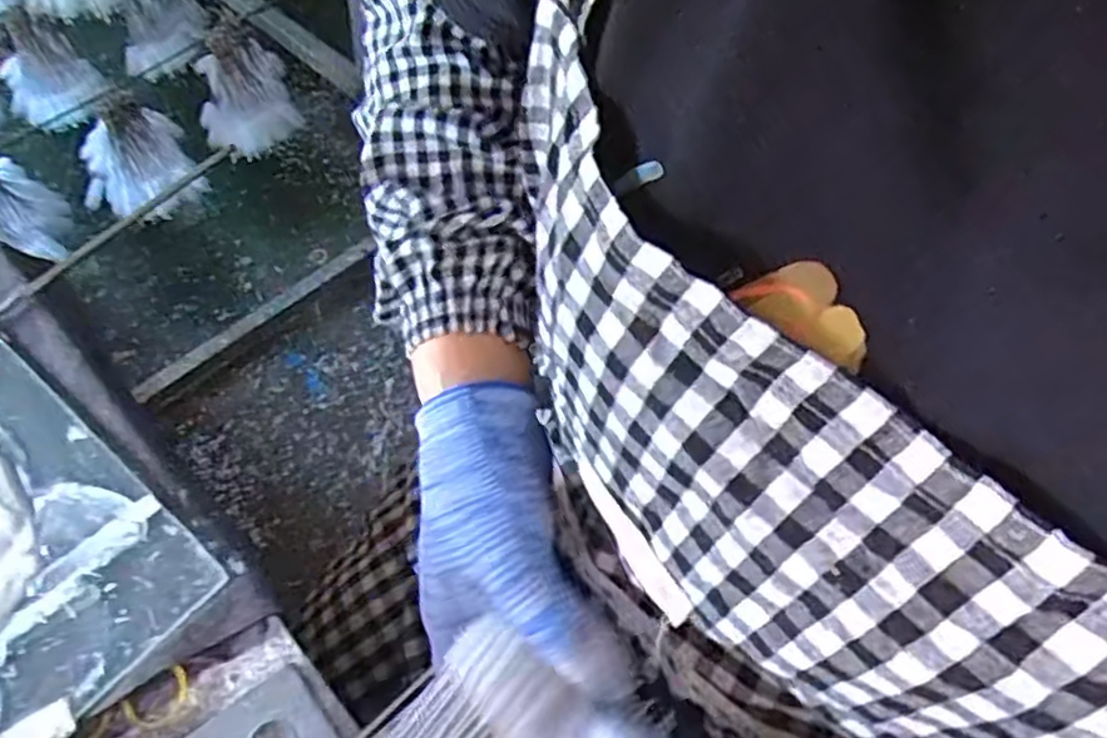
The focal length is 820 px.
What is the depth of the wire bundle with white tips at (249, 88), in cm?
132.5
